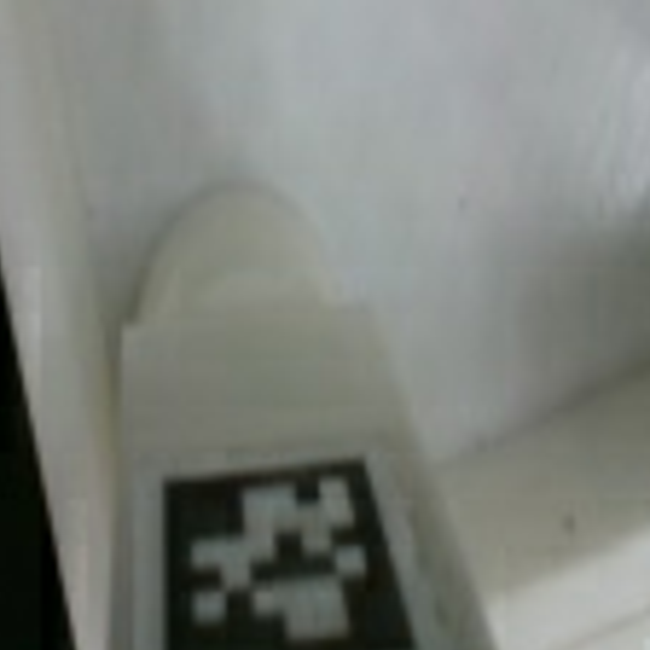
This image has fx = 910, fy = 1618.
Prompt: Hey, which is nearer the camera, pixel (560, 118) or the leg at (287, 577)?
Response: the leg at (287, 577)

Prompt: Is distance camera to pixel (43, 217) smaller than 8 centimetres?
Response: no

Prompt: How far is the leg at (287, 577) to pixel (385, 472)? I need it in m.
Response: 0.014 metres

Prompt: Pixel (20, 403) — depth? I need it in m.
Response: 0.141 metres

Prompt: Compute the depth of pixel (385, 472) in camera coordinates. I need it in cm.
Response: 9.1 centimetres

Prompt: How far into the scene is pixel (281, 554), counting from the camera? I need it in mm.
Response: 83 millimetres

